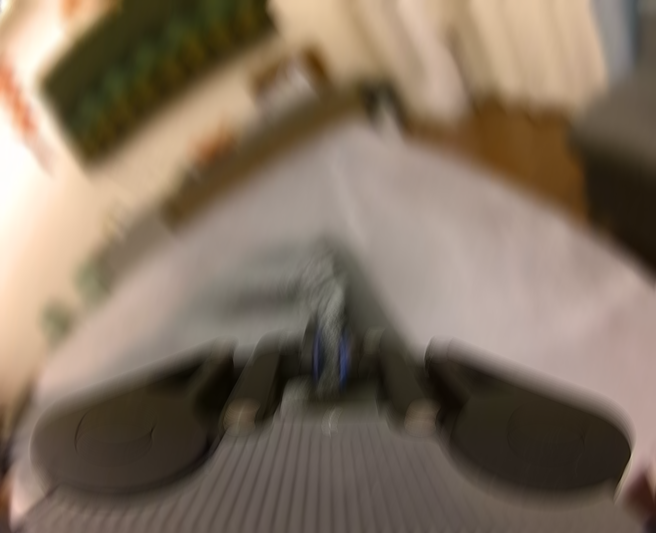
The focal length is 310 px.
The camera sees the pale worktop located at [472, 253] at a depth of 0.23 m.
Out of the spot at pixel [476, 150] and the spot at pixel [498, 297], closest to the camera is the spot at pixel [498, 297].
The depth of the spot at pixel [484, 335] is 0.18 m.
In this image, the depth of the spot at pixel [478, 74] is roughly 1.25 m.
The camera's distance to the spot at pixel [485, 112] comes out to 1.44 m.
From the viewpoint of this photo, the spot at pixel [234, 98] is 1.49 m away.
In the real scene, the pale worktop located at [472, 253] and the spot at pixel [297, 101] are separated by 1.29 m, point to point.
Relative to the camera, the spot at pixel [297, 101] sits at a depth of 1.26 m.
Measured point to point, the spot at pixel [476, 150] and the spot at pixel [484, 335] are 1.26 m apart.
